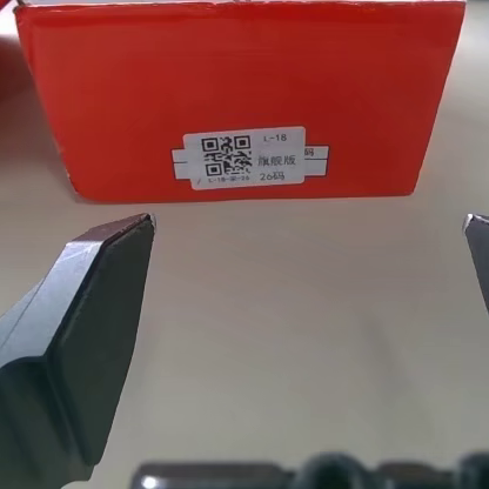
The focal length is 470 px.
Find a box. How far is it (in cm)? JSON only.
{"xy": [214, 62], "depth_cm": 14.4}
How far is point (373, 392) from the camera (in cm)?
13.0
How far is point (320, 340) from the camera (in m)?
0.14
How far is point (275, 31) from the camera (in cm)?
13.8
